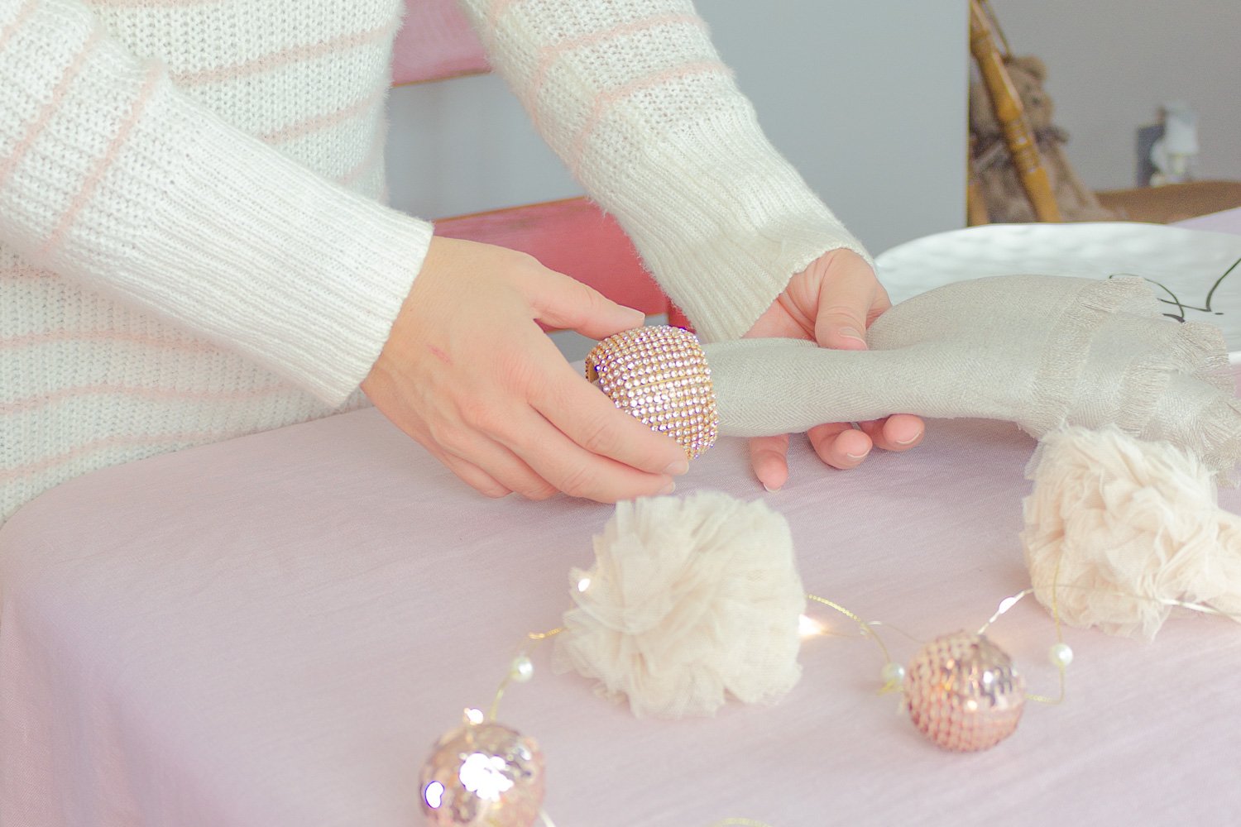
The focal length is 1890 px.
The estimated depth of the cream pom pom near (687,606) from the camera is 31.8 inches.
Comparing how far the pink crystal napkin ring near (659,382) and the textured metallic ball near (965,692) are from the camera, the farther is the pink crystal napkin ring.
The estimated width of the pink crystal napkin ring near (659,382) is 2.1 inches.
